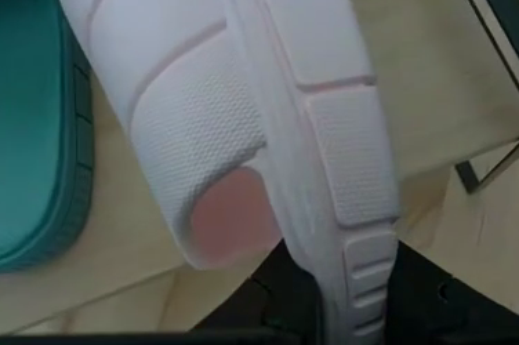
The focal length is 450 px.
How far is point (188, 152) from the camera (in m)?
0.078
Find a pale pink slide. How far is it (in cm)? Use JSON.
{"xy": [204, 0], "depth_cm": 7.8}
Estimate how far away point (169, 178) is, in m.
0.080
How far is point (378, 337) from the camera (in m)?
0.081
